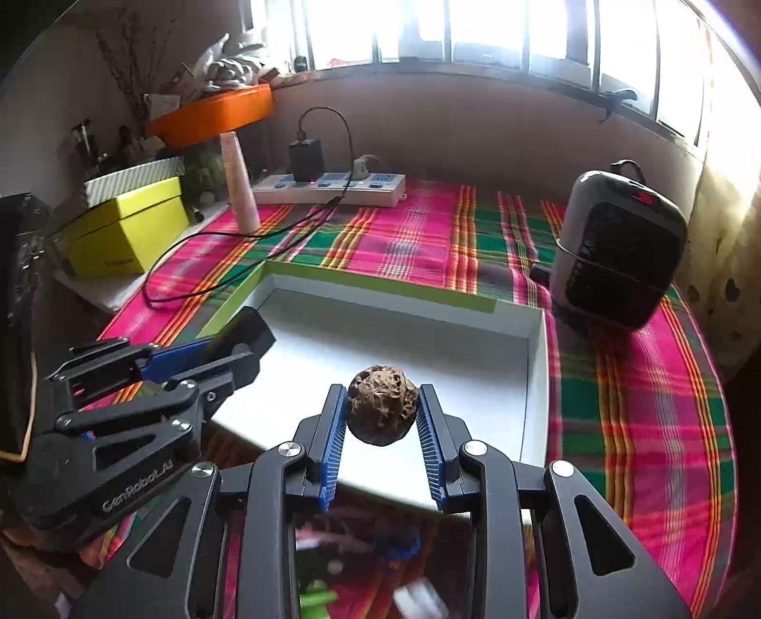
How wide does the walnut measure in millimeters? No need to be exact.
26 mm
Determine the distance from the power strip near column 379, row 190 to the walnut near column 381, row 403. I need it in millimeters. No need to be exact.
342 mm
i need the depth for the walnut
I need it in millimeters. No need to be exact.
100 mm
